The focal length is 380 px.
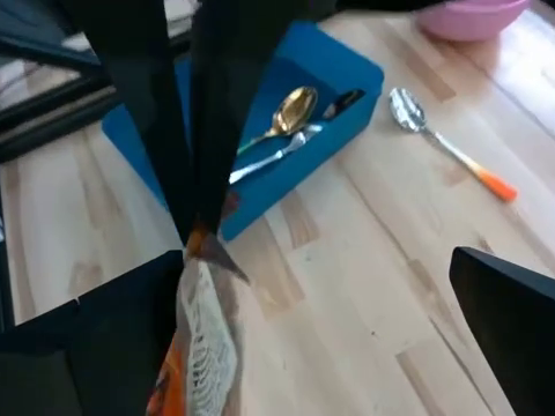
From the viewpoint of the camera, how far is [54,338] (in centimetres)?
6.1

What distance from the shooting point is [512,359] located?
0.279 ft

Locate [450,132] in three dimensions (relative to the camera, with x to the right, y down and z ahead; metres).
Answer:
(0.192, -0.084, 0.408)

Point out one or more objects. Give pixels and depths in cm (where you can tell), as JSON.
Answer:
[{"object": "packet", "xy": [197, 335]}, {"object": "orange-handled spoon", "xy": [451, 145], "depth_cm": 40.0}]

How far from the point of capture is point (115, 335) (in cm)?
7.2

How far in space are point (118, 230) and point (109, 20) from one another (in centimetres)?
37.3

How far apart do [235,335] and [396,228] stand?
185mm

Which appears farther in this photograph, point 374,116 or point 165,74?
point 374,116

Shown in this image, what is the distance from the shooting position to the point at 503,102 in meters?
0.415

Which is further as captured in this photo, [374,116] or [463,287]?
[374,116]

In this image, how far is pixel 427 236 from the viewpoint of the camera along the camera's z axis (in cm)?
36.1

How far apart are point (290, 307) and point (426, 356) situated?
12.4 centimetres

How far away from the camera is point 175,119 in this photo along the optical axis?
9.8cm

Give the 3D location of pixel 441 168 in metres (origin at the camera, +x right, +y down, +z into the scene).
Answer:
(0.173, -0.042, 0.391)

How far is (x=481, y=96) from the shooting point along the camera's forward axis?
1.386 ft

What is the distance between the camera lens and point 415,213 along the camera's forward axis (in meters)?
0.373

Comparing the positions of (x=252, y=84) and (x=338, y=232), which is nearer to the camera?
(x=252, y=84)

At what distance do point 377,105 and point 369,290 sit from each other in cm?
22.0
